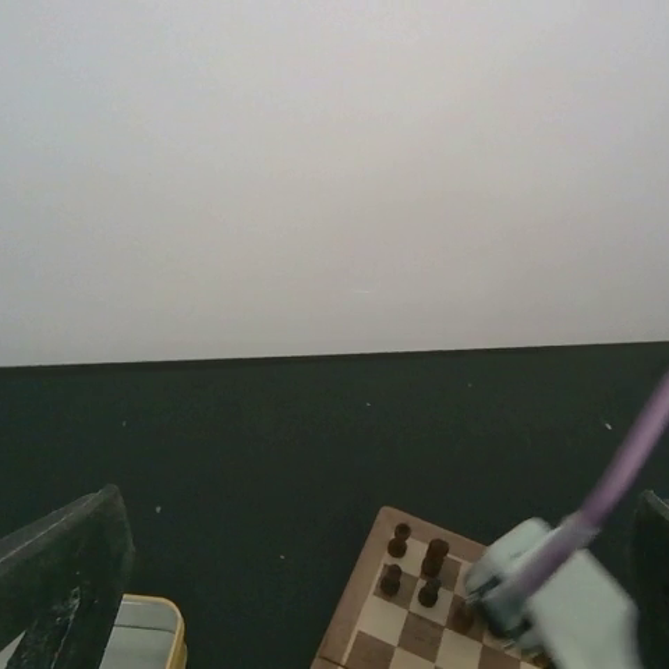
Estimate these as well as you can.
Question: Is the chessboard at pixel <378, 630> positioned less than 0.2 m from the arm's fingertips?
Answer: No

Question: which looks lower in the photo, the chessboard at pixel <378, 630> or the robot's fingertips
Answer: The chessboard at pixel <378, 630>

